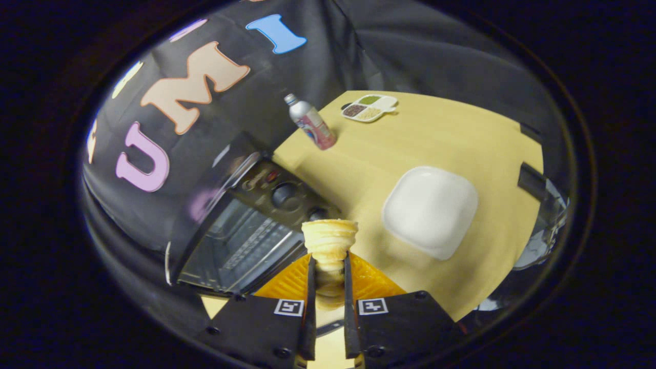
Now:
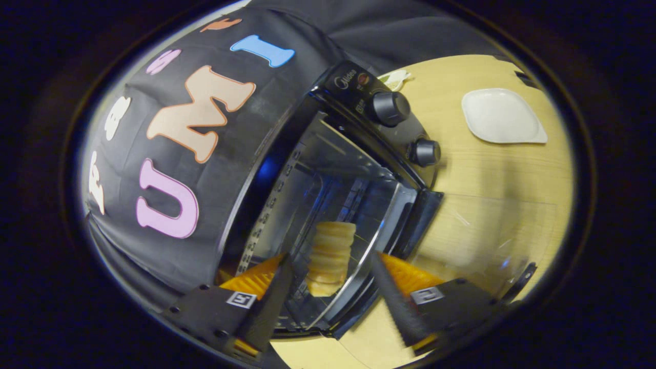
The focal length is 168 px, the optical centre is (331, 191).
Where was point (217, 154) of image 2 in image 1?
[195, 128]
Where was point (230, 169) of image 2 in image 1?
[203, 142]
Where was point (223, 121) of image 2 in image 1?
[208, 99]
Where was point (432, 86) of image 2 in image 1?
[402, 135]
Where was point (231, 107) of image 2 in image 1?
[219, 88]
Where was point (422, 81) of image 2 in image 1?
[401, 123]
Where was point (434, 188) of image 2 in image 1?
hidden
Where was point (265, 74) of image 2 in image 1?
[264, 59]
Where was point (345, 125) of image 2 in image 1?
[250, 204]
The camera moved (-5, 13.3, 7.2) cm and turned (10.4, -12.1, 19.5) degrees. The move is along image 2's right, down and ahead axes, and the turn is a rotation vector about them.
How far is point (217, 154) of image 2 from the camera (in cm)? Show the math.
Same point in image 1: (195, 128)
Lens distortion: too large to triangulate
Depth ≈ 46.0 cm
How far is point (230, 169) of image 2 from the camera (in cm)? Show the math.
Same point in image 1: (203, 142)
Lens distortion: too large to triangulate
Depth ≈ 49.7 cm
